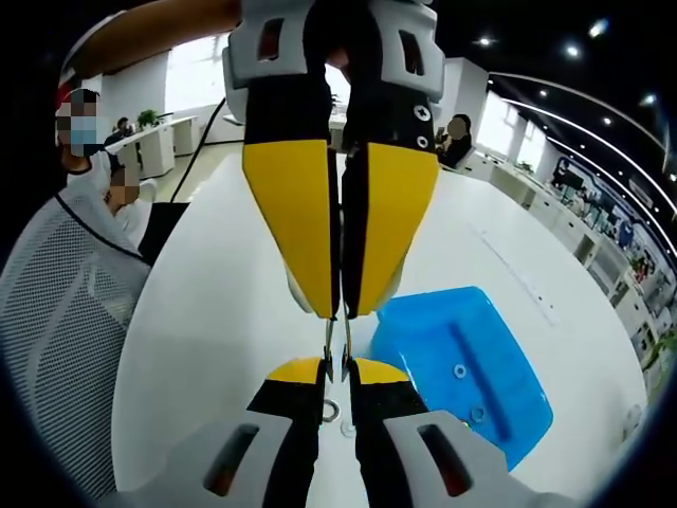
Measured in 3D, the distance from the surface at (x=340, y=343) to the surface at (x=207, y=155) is 4.16m.
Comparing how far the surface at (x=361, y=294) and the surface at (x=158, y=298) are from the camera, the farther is the surface at (x=158, y=298).
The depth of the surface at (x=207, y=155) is 3.09m.
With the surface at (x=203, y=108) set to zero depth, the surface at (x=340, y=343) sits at -2.73m.
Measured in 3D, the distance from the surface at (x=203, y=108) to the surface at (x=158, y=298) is 4.65m.
